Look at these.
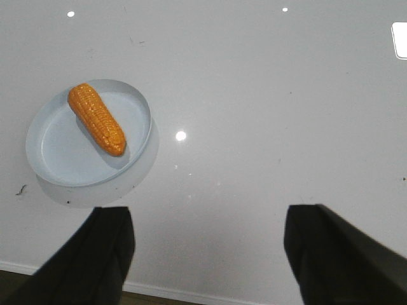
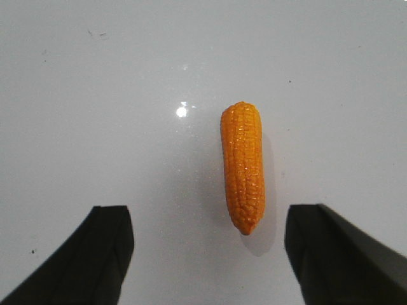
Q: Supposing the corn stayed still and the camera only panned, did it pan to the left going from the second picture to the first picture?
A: no
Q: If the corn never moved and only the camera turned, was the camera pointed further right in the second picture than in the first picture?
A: no
